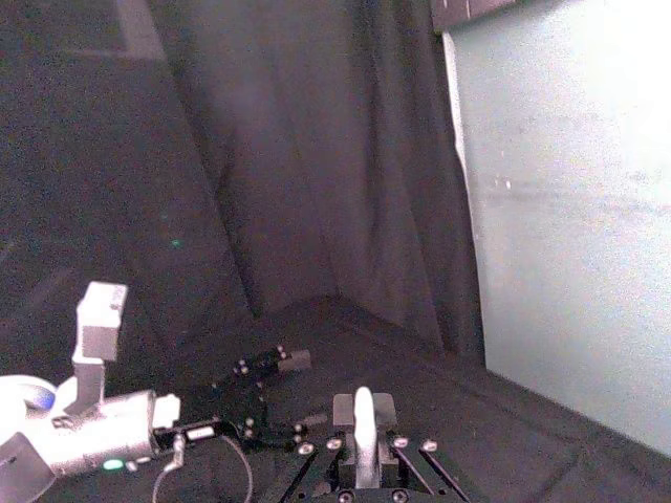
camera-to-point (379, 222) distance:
88.5 cm
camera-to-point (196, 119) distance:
73.1 cm
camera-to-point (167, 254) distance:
76.0 cm
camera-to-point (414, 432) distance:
46.8 cm
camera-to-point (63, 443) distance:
33.0 cm
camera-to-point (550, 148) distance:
69.1 cm
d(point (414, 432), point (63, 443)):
34.3 cm
